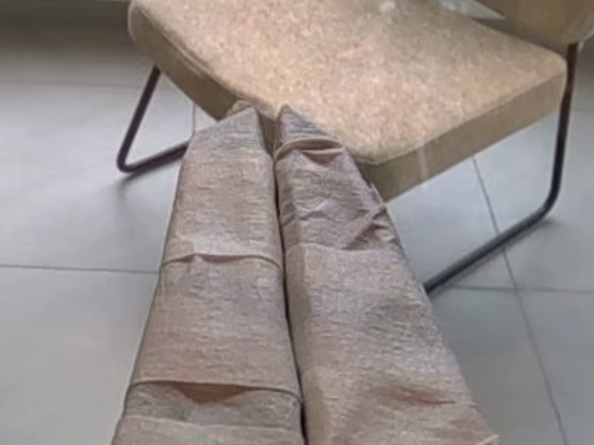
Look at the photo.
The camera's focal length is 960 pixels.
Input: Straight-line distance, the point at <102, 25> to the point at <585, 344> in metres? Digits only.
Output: 1.25
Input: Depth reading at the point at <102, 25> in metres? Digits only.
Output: 2.20
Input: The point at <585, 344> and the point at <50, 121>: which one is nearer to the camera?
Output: point at <585, 344>
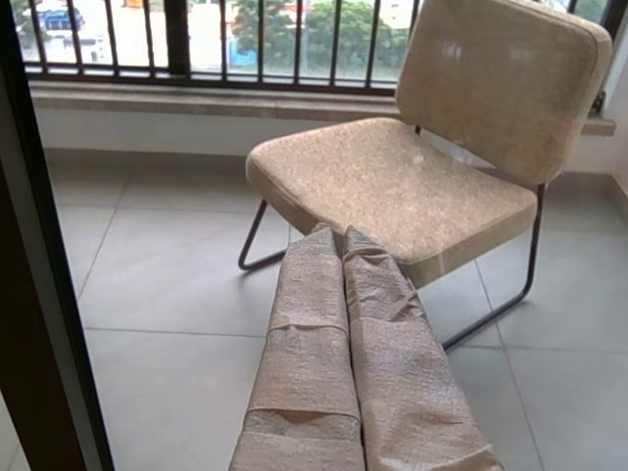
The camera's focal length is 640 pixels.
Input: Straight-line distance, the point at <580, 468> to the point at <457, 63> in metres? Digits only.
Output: 1.05
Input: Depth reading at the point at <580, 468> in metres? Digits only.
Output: 1.43
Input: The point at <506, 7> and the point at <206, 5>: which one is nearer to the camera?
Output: point at <506, 7>
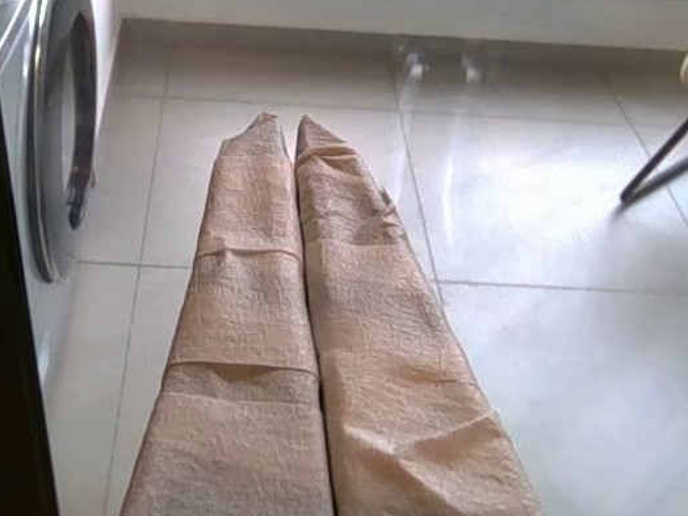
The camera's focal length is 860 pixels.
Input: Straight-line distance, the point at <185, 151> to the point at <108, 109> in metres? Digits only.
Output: 0.23
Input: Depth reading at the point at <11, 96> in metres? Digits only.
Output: 0.96
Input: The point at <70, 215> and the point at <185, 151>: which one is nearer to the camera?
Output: point at <70, 215>
